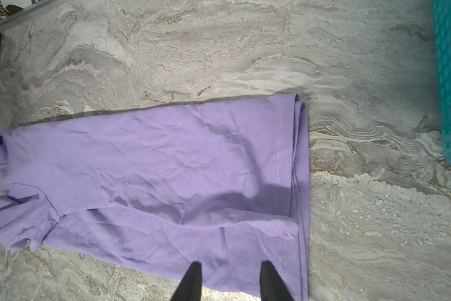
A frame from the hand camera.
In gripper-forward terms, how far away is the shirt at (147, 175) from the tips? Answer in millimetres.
198
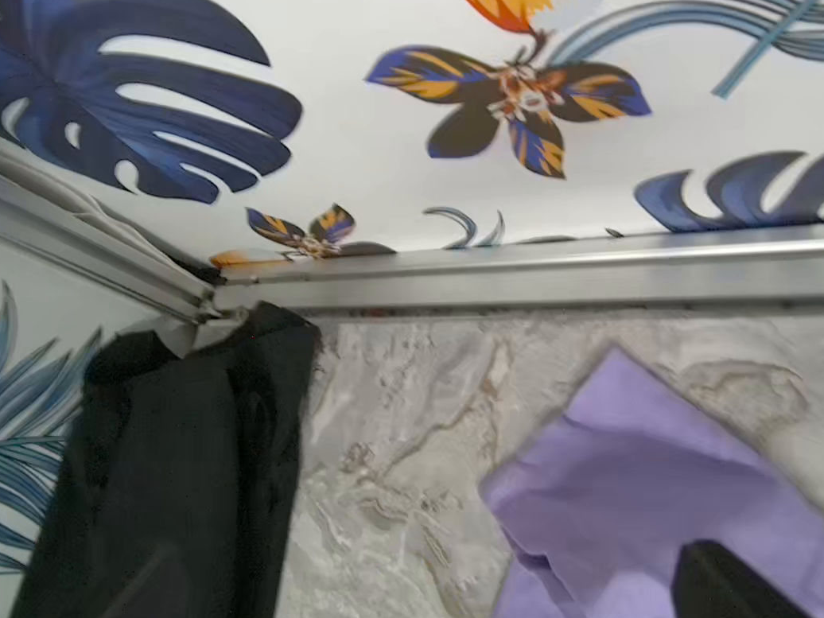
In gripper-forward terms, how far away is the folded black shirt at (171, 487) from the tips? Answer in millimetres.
190
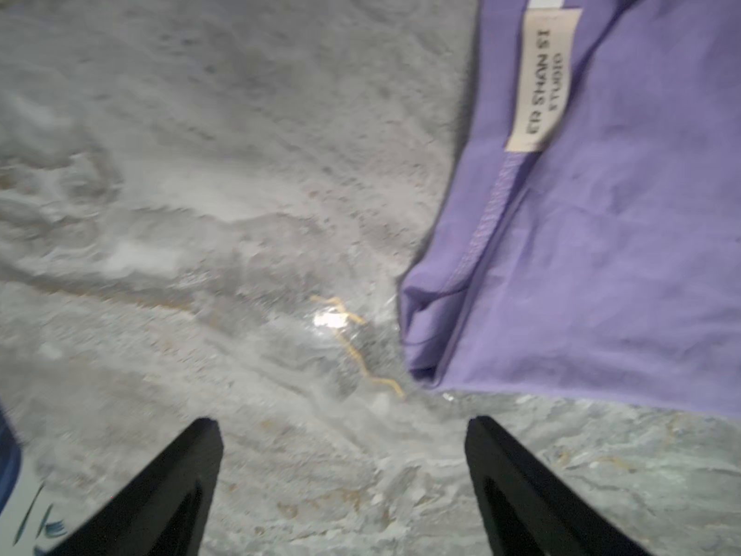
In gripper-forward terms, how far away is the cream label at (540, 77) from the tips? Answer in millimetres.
57
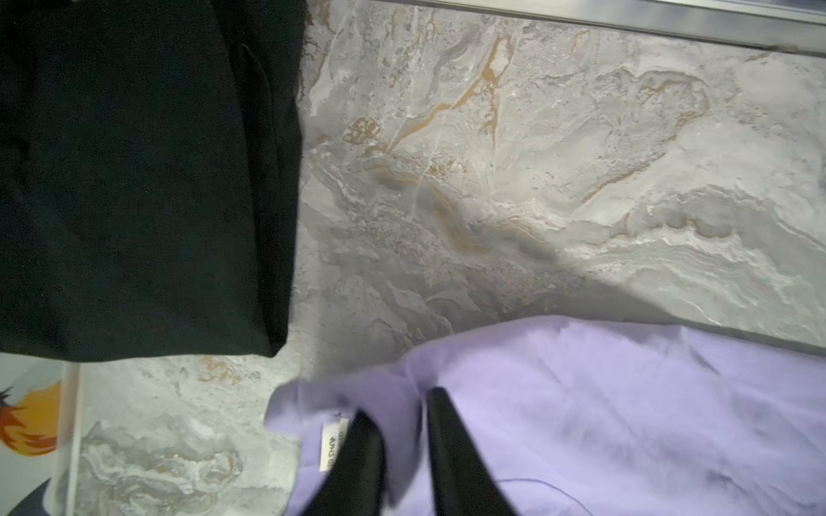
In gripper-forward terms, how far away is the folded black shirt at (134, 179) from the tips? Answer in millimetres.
97
